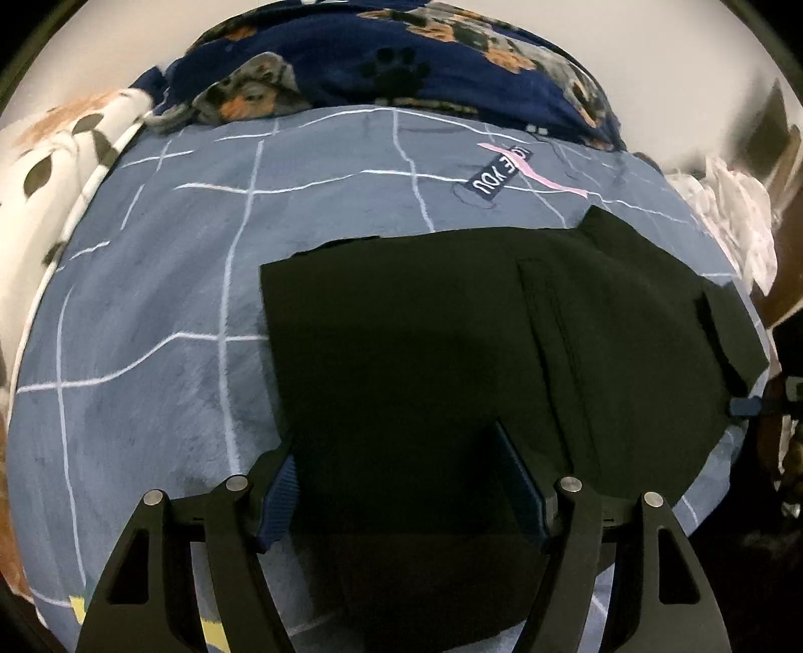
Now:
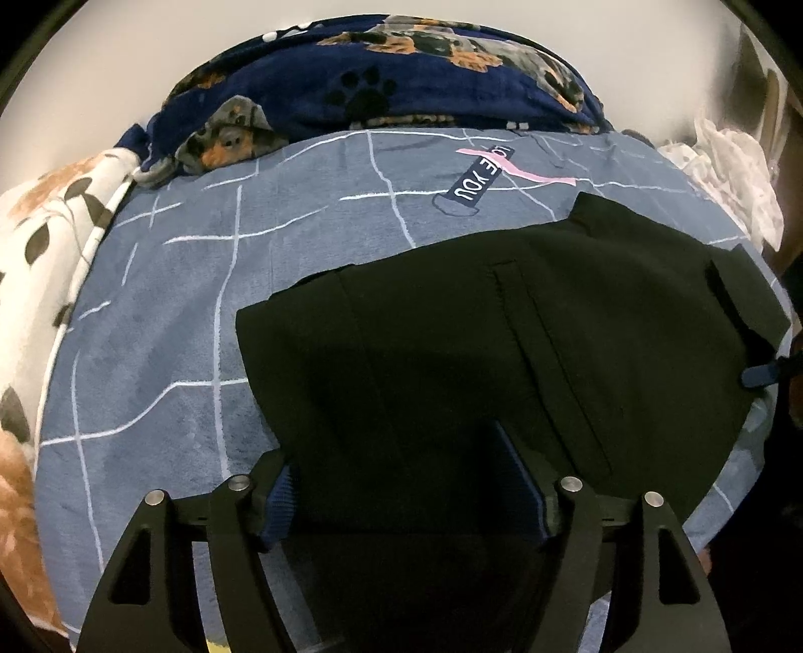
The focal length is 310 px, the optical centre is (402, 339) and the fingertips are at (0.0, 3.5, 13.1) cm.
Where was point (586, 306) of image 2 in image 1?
[593, 311]
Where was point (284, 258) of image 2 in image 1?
[301, 220]
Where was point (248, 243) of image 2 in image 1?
[263, 200]
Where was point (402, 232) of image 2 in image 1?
[421, 213]
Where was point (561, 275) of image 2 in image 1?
[575, 279]
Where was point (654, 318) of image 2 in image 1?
[648, 333]
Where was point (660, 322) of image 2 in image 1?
[653, 338]
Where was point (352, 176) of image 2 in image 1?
[374, 150]
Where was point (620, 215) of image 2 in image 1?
[626, 234]
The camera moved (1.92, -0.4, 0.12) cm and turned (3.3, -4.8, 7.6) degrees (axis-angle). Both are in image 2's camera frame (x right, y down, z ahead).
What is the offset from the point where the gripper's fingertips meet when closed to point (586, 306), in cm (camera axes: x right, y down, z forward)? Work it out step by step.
In image 1: (593, 311)
Lens distortion: too large to triangulate
Depth by eye ≈ 13.6 cm
Right of the camera ≈ 9.3 cm
Down from the camera ≈ -1.7 cm
From the fingertips = (right, down, depth) - fingertips = (9.3, -1.7, 13.6) - (0.0, 3.5, 13.1) = (9.3, -5.2, 0.5) cm
Is that point where the fingertips would close? no
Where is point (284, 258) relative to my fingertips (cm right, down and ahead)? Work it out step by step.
In image 1: (301, 220)
Lens distortion: small
Corrected for the turn = (301, 220) rotated by (-3.3, 4.8, -7.6) degrees = (318, 255)
Shift in x = 318 - 284 = 34 px
Pixels from centre = 318 - 402 = -84 px
Depth = (focal length × move right - pixels from centre × move ahead) / shift = (310 × 1.92 - (-84) × 0.12) / 34 = (595.2 - (-10.08)) / 34 = 605.28 / 34 = 17.8 cm
Right of the camera ≈ -7.4 cm
Down from the camera ≈ -5.0 cm
From the fingertips = (right, down, depth) - fingertips = (-7.4, -5.0, 17.8) - (0.0, 3.5, 13.1) = (-7.4, -8.5, 4.7) cm
Is that point where the fingertips would close? no
